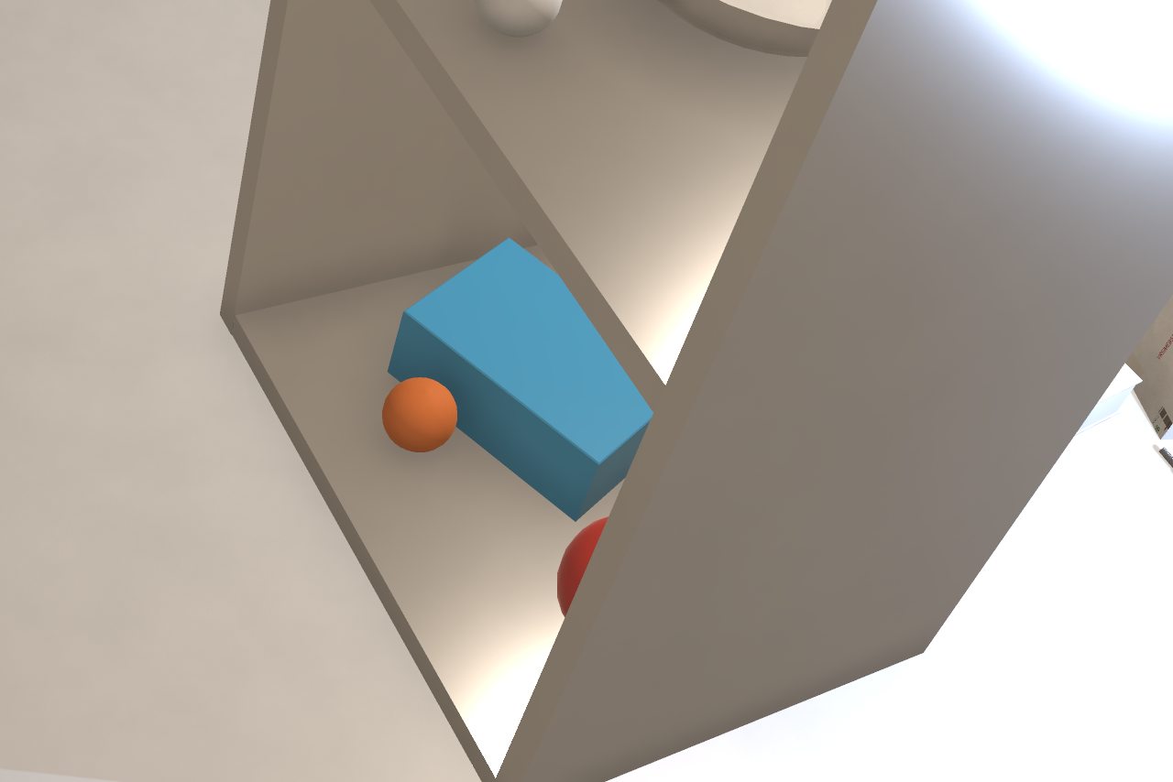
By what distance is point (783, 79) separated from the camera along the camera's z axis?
0.891 m

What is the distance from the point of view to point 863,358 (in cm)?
77.3

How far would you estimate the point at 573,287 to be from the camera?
78.5 cm

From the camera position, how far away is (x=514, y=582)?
1.050m

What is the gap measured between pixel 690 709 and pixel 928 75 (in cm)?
44.6

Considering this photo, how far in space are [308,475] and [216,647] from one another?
128 mm

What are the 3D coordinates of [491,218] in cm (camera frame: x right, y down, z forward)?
(-5.9, -10.7, 118.2)

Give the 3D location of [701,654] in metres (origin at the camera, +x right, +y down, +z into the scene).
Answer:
(0.056, 0.129, 0.932)

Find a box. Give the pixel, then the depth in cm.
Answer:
(527, 376), 107.8 cm

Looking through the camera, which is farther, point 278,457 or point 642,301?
point 278,457

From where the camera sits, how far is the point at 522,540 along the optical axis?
1071 millimetres

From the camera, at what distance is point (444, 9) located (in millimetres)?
861

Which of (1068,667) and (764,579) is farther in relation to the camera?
(1068,667)

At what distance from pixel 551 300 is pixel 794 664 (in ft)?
0.859

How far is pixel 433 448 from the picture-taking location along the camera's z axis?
3.536 ft

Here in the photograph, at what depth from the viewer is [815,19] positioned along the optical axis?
922mm

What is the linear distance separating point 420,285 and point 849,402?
0.443 meters

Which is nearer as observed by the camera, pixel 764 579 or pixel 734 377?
pixel 734 377
